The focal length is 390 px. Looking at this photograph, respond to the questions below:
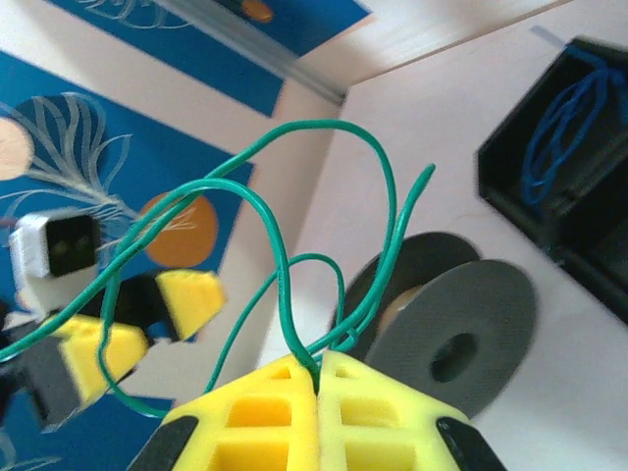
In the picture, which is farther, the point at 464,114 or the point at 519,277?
the point at 464,114

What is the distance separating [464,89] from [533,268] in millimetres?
309

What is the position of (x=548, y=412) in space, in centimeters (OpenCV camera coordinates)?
(22.5, 16.9, 36.4)

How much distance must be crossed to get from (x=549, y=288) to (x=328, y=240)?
0.426 meters

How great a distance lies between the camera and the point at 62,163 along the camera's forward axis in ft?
2.233

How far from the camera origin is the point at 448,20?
594 millimetres

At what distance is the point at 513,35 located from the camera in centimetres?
53.9

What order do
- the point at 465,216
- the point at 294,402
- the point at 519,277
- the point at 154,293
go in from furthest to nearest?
the point at 465,216 > the point at 519,277 > the point at 154,293 > the point at 294,402

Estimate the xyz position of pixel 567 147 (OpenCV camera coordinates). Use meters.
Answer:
(0.252, -0.087, 0.376)

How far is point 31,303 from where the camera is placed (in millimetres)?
269

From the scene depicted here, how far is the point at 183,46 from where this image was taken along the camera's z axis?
2.496ft

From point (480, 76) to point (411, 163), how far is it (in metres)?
0.160

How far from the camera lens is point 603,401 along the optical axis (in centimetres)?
33.3

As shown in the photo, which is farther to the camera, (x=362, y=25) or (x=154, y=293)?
(x=362, y=25)

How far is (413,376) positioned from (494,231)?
0.231 m

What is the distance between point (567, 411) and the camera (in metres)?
0.352

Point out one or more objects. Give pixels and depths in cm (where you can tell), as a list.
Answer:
- tray (510, 177): 45.4 cm
- black spool (461, 325): 33.0 cm
- green cable (283, 246)

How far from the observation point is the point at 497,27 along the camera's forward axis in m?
0.573
